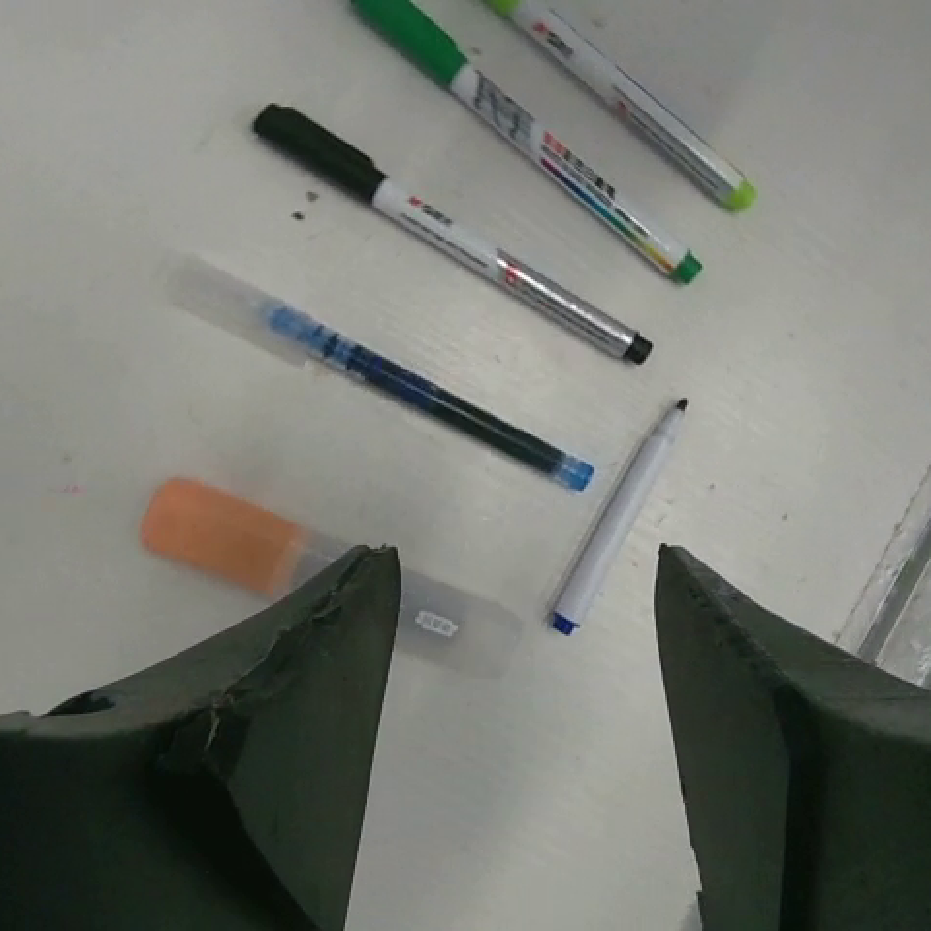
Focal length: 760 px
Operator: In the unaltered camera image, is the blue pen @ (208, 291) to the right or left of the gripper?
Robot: left
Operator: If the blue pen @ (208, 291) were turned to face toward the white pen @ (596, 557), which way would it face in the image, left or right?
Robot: right
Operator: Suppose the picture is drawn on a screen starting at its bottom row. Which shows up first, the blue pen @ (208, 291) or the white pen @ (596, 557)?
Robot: the white pen
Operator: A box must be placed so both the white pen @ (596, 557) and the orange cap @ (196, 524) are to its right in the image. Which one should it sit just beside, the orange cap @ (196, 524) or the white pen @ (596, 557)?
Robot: the orange cap
